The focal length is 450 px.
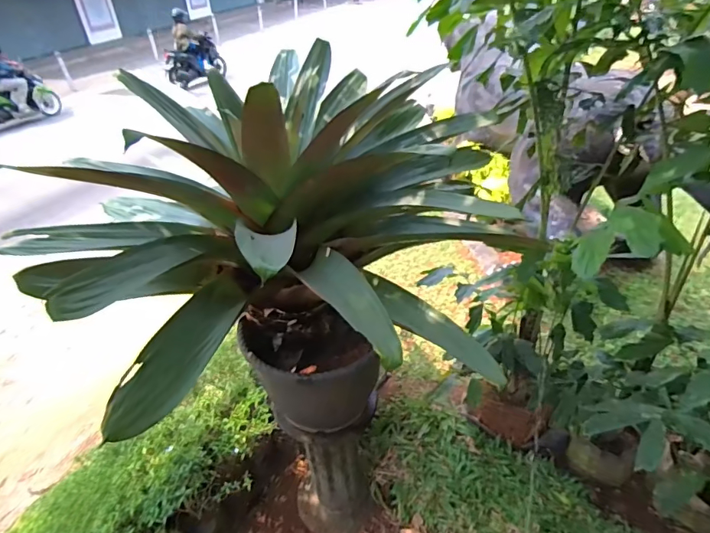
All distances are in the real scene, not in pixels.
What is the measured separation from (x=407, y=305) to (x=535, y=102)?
0.643 meters

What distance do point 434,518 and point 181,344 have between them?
1139 millimetres

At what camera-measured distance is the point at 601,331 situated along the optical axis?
1.287 m

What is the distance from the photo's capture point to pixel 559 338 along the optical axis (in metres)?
1.424

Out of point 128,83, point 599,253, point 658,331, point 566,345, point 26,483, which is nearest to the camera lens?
point 128,83

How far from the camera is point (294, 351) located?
1.147 meters

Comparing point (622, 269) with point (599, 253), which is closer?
point (599, 253)

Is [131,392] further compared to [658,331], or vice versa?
[658,331]

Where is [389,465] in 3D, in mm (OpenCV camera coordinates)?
(116, 706, 1610)

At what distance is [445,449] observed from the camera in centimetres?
160.9

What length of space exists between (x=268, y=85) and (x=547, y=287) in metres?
0.963

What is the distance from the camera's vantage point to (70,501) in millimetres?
1194

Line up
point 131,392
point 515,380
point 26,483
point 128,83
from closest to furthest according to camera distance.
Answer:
point 131,392, point 128,83, point 515,380, point 26,483

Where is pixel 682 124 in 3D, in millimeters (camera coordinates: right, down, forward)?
(743, -323, 1077)

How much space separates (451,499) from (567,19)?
4.568 feet

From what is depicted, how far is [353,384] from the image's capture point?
1.092 meters

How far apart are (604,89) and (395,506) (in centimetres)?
145.9

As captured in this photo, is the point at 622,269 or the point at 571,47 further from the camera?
the point at 622,269

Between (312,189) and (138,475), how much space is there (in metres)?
0.960

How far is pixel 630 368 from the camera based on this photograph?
1368 mm

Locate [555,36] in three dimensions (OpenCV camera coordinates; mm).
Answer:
(457, -528, 1067)

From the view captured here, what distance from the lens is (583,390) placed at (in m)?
1.260

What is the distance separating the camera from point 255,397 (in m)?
1.468
